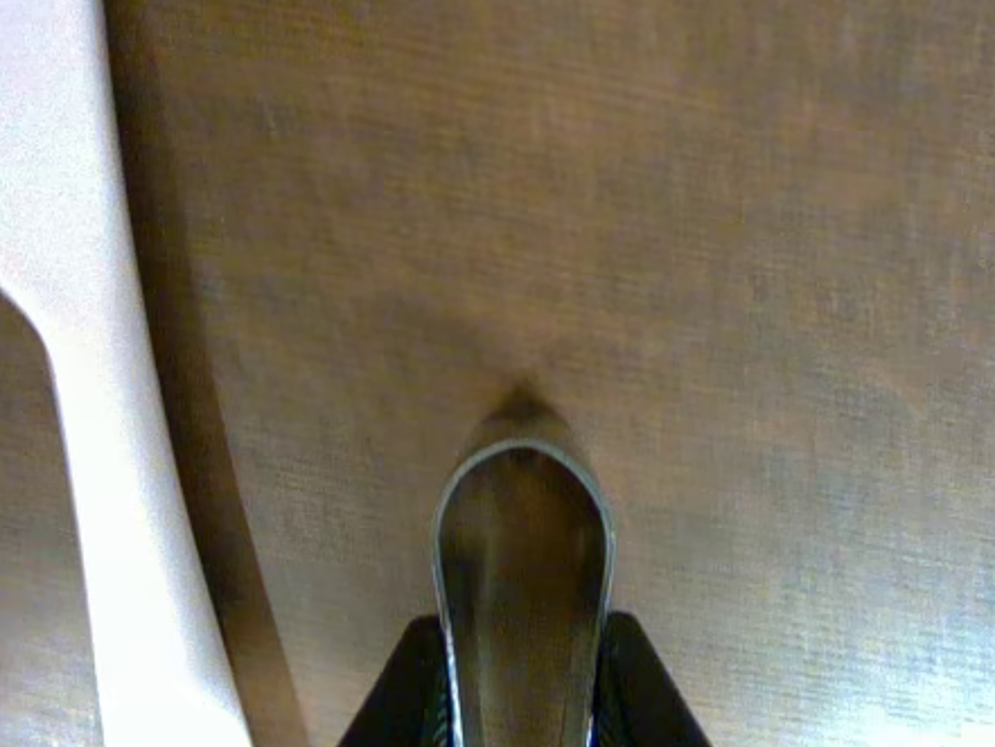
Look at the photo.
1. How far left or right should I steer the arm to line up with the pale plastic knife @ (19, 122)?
6.2 centimeters to the left
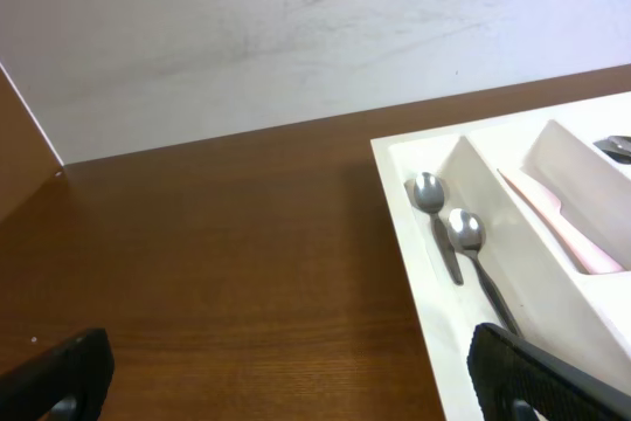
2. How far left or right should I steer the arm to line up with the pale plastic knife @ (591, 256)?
22.6 centimeters to the right
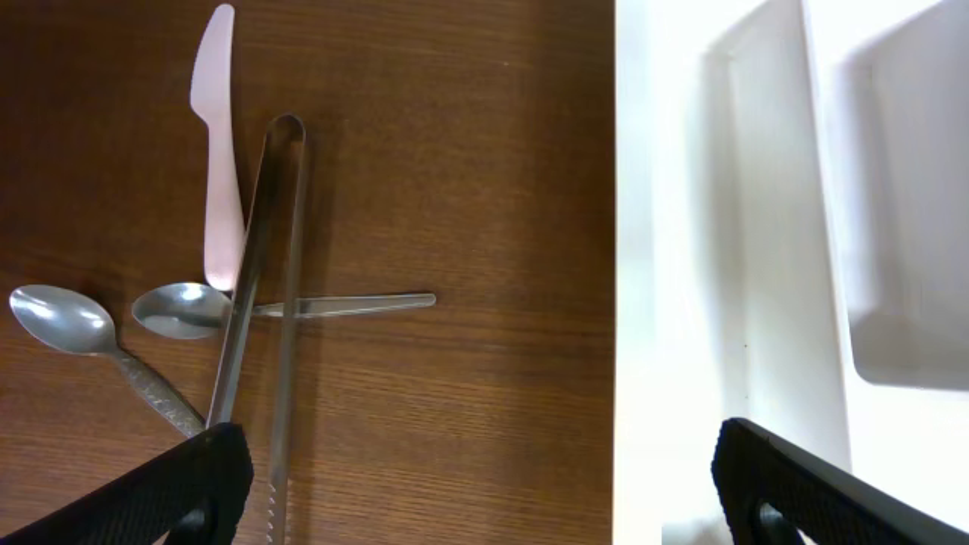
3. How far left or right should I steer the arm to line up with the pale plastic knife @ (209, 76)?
15.7 centimeters to the left
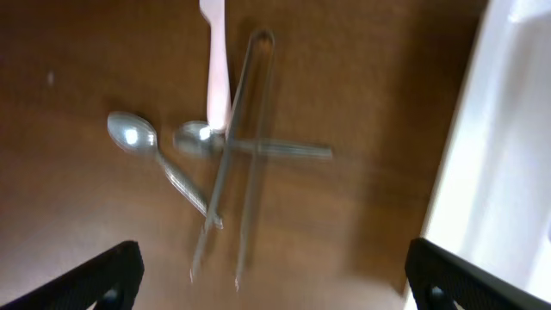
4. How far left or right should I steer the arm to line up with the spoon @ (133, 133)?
12.1 centimeters to the left
